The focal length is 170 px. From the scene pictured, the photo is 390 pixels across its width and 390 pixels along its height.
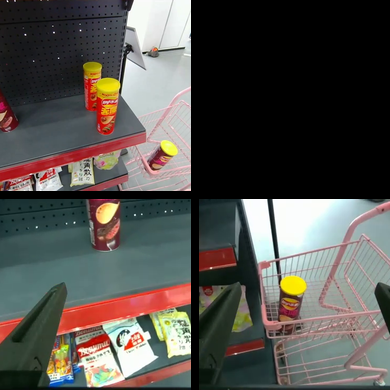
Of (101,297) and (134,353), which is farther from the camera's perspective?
(134,353)

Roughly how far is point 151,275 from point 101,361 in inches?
16.02

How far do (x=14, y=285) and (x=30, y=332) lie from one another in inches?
10.84

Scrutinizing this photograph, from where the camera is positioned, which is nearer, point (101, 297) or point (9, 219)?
point (101, 297)

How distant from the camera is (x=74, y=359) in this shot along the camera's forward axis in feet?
2.113

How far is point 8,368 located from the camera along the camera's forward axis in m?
0.072

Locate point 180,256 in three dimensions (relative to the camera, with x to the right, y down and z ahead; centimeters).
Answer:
(18.2, -8.2, 35.2)

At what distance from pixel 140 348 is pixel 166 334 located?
124mm

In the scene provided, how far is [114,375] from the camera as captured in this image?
0.589 metres

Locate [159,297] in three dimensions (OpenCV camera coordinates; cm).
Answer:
(11.3, 0.6, 29.1)

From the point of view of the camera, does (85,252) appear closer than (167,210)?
Yes

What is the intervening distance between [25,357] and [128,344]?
59.6 cm

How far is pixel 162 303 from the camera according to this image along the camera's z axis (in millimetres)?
296

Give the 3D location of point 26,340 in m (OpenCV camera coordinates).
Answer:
(-0.032, 0.022, 0.087)

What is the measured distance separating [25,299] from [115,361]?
1.454 feet

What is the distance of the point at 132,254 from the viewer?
1.233 feet

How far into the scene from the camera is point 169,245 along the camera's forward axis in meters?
0.390

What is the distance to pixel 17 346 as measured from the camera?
82mm

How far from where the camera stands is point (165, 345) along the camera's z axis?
64.5 cm

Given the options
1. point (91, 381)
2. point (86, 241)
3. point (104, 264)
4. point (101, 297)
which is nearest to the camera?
point (101, 297)

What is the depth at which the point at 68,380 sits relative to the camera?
0.589m

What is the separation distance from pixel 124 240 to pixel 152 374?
1.550ft

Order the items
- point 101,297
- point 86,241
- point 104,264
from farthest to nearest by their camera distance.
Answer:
point 86,241 → point 104,264 → point 101,297
